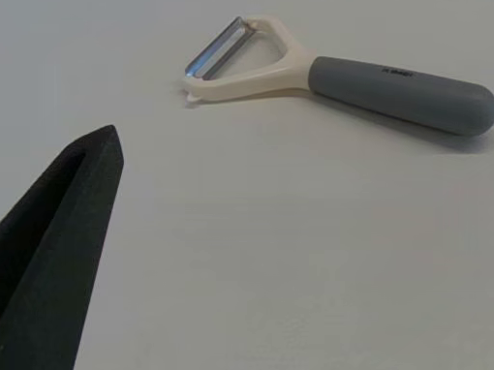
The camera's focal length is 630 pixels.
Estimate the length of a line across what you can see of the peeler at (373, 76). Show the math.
Real size ≈ 14.2 cm
Opposite edges: (199, 53), (490, 92)
Apparent size = √((490 - 199)² + (92 - 53)²) = 294 px
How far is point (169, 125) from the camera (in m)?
0.285
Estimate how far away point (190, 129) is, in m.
0.282
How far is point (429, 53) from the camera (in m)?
0.322
